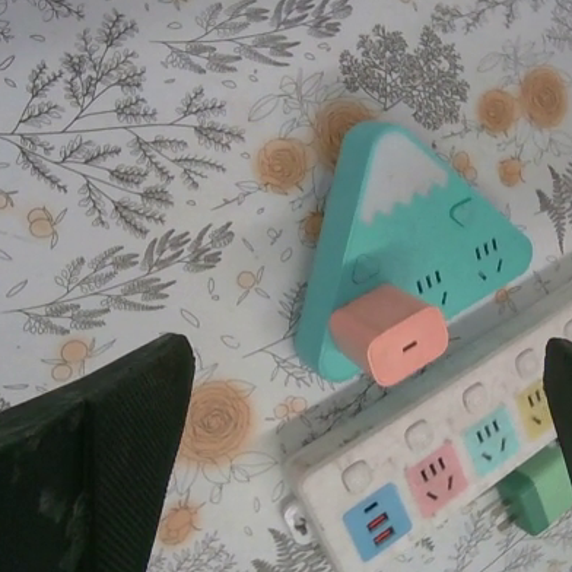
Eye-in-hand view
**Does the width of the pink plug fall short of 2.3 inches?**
Yes.

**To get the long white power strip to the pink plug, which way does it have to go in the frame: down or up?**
Up.

